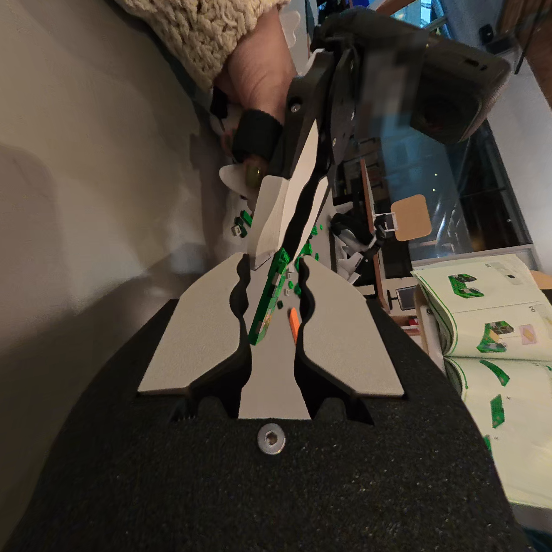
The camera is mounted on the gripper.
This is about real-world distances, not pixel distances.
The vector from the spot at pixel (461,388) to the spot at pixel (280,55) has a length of 47 centimetres.
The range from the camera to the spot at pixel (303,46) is 63 centimetres.
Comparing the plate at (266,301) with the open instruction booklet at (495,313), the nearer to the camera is the plate.
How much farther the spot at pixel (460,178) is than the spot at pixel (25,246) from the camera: 376 centimetres.
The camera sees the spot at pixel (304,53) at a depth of 62 centimetres.
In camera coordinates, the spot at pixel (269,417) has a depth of 20 centimetres.
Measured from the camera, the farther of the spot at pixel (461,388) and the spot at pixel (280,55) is the spot at pixel (461,388).
